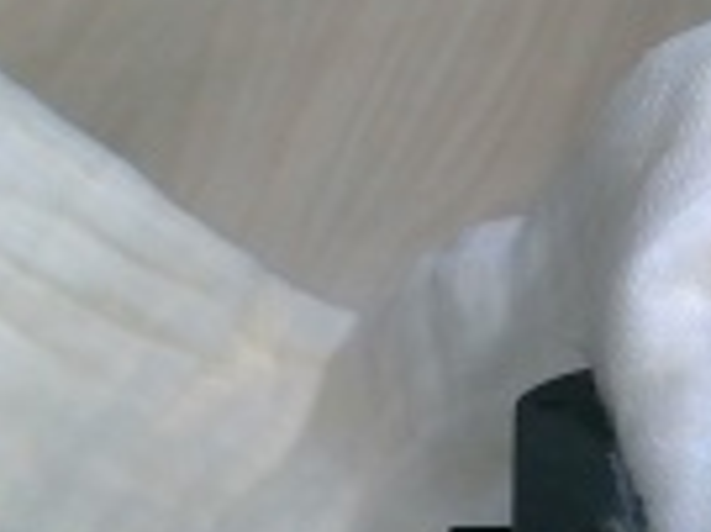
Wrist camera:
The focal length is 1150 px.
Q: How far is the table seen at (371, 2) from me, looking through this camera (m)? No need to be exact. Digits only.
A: 0.47
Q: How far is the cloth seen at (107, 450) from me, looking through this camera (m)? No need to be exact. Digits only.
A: 0.16
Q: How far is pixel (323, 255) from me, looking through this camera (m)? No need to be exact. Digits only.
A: 0.39
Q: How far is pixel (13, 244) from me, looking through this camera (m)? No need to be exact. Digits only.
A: 0.16
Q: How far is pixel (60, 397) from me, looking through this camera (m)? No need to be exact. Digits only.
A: 0.16
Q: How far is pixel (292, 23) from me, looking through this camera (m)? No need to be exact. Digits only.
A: 0.46
